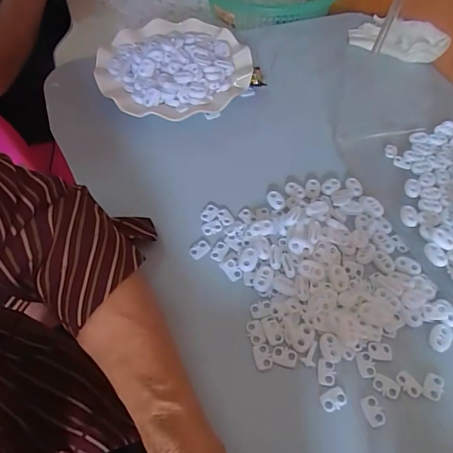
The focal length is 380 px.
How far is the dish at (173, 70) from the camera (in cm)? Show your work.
Opposite edges: (93, 70), (253, 69)
Actual size ≈ 19.6 cm
Size in the image = sqrt((253 - 93)^2 + (70 - 69)^2) = 160 px
Distance from the camera = focal length * actual size / size in the image = 380 * 19.6 / 160 = 46.6 cm
